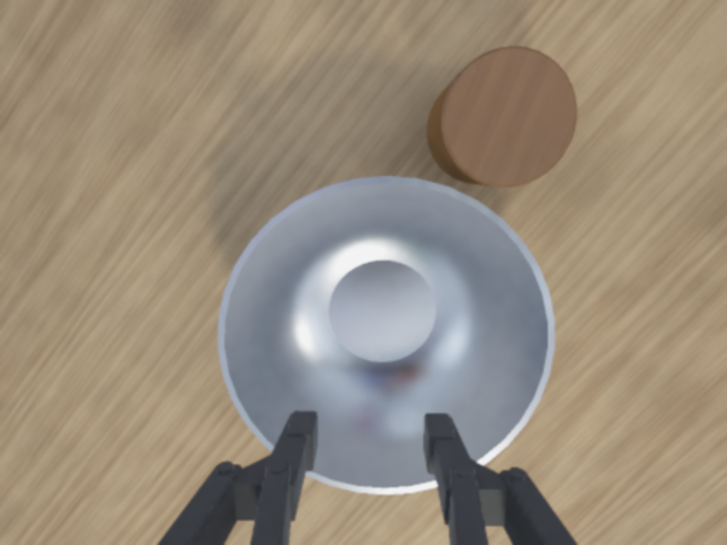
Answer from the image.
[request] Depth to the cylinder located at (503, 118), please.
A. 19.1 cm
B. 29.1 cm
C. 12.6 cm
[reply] A. 19.1 cm
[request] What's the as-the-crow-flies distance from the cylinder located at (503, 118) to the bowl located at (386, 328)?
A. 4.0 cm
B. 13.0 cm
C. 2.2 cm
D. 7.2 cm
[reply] B. 13.0 cm
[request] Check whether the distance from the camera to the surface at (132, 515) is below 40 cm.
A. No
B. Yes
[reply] B. Yes
